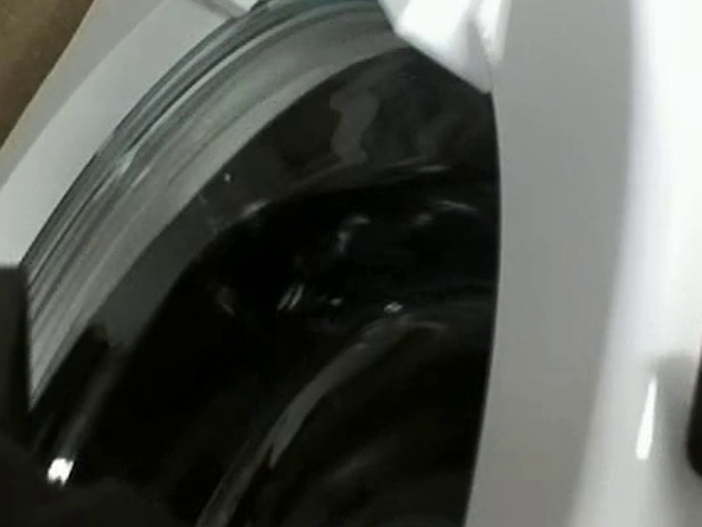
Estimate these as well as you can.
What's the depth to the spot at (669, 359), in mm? 184 millimetres or so.
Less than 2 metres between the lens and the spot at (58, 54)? Yep.
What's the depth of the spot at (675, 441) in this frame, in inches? It's 7.1 inches away.
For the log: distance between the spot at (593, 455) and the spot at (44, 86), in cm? ~75.3 centimetres
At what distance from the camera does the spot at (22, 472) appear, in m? It's roughly 0.108 metres from the lens.
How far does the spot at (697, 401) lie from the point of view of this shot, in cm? The spot at (697, 401) sits about 17.2 centimetres away.
